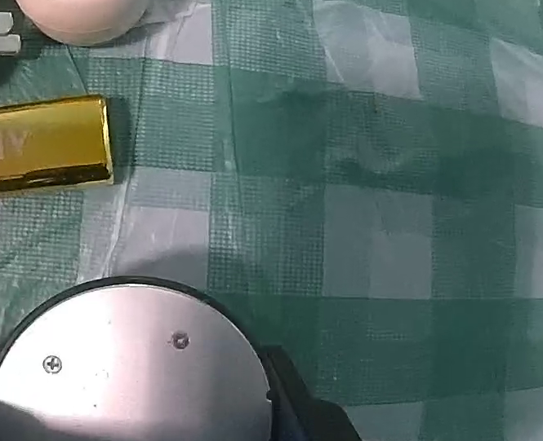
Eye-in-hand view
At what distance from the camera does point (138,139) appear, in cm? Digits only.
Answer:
12.3
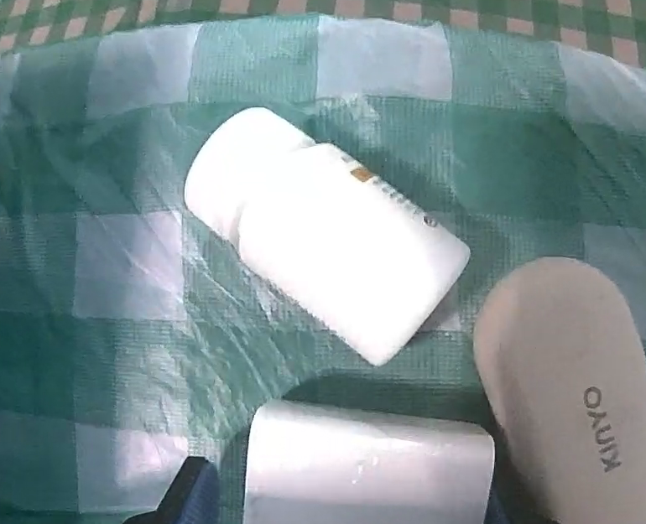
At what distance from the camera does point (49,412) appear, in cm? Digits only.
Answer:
13.0
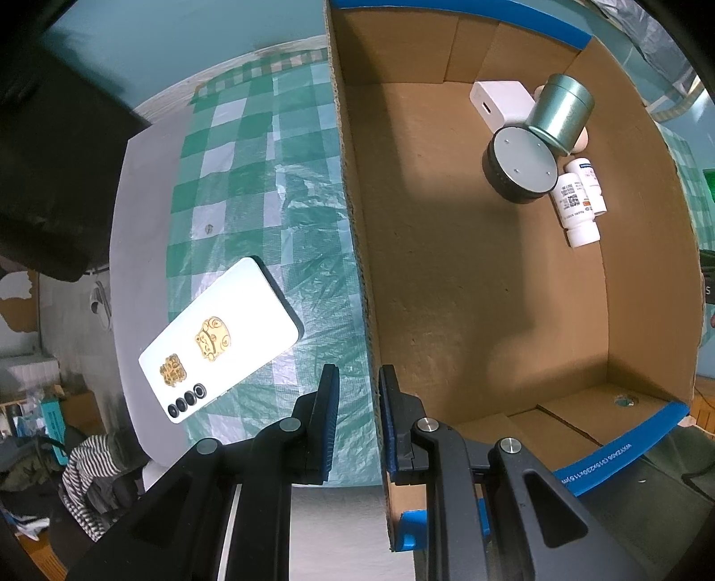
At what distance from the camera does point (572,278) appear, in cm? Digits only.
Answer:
17.6
